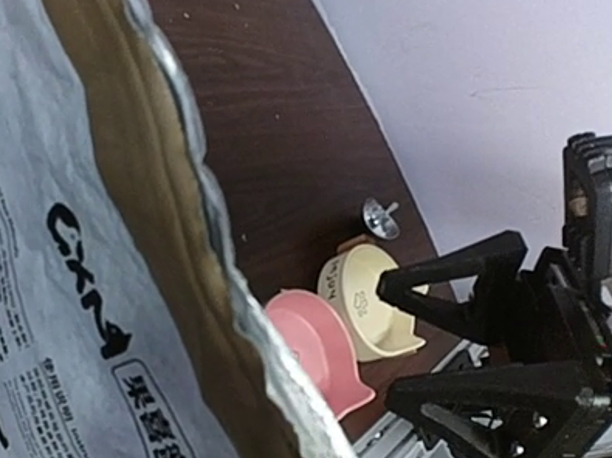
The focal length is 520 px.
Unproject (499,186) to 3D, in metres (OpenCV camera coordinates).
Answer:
(0.310, -0.070, 0.796)

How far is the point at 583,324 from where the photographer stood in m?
0.207

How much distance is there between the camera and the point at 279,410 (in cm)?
8.9

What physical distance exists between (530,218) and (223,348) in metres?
0.773

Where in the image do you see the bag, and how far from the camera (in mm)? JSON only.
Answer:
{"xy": [5, 283], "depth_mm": 143}

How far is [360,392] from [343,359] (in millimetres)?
40

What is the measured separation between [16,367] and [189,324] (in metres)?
0.088

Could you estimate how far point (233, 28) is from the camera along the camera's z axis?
661 millimetres

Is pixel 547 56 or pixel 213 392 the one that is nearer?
pixel 213 392

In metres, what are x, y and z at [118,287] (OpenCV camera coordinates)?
(-0.045, 0.014, 0.118)

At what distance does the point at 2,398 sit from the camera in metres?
0.156

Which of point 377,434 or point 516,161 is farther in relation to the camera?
point 516,161

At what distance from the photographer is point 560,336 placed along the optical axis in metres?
0.210

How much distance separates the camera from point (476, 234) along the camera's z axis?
83.2cm

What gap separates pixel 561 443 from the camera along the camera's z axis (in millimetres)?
190

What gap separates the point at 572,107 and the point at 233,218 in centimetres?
54.0

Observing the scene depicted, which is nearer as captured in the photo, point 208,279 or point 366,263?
point 208,279

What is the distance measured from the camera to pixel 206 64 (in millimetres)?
593
